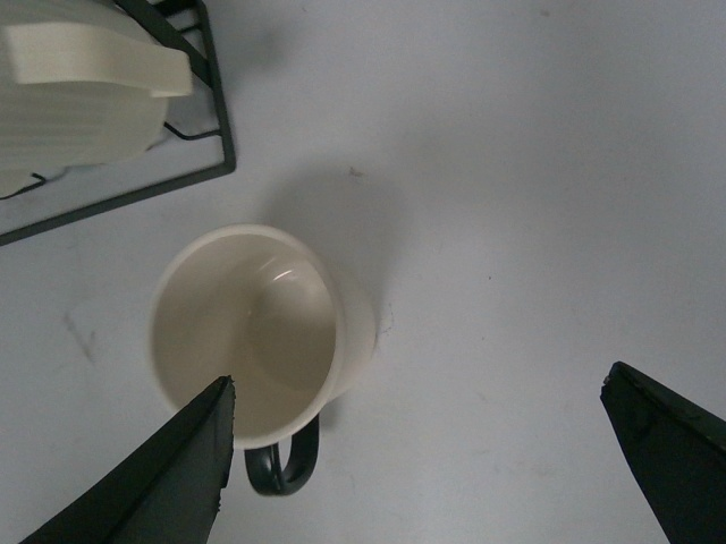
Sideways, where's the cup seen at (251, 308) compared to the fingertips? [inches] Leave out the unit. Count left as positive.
3.1
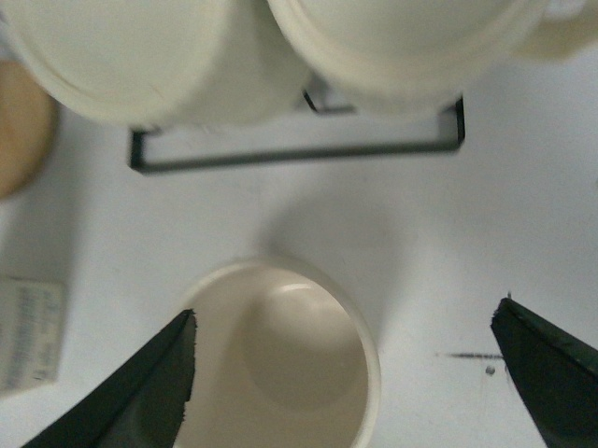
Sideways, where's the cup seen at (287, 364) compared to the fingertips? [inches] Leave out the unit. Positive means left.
0.6
